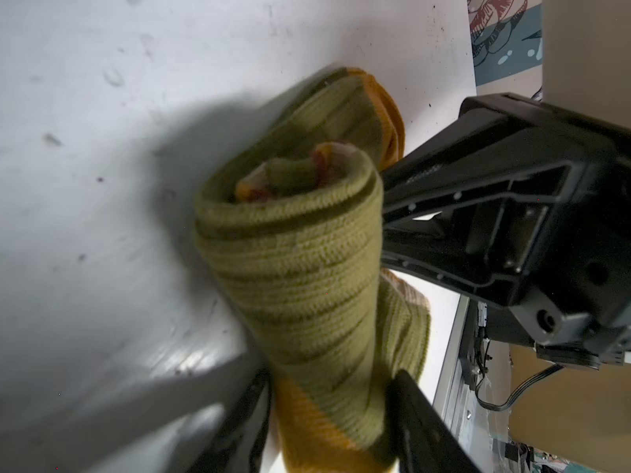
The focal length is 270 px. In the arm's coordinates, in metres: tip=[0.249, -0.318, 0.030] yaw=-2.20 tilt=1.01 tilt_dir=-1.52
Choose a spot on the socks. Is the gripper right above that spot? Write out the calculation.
Socks: at (304, 266)
Spot straight below the gripper: (326, 384)
Gap right in the picture ≈ -0.030 m
Gap up in the picture ≈ 0.040 m
Picture right, in the arm's axes = (cos(yaw), sin(yaw)) = (cos(-2.20), sin(-2.20)) = (-0.589, -0.808)
Picture up, in the arm's axes = (-sin(yaw), cos(yaw)) = (0.808, -0.589)
Move = gap right × picture right + gap up × picture up = -0.030 × (-0.589, -0.808) + 0.040 × (0.808, -0.589) = (0.050, 0.001) m
Target = tip + move = (0.249, -0.318) + (0.050, 0.001) = (0.299, -0.317) m
Length of the move = √(0.050² + 0.001²) = 0.050 m
Lined up (within 0.02 m)? 0.050 ≥ 0.02, so no
